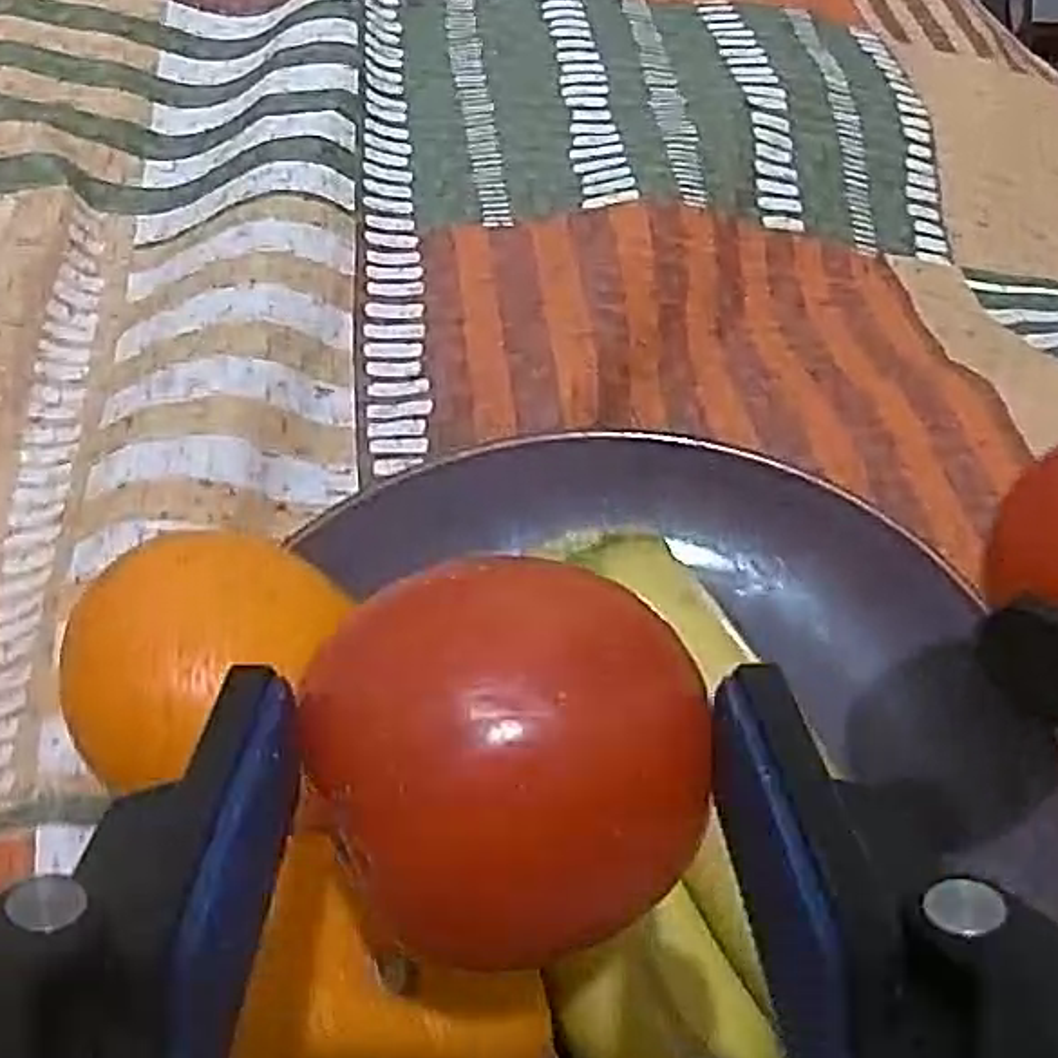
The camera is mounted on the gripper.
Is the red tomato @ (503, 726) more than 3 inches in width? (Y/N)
N

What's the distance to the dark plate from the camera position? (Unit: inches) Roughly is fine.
around 10 inches

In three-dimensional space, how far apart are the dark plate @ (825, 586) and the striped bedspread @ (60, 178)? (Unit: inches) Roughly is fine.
around 10 inches

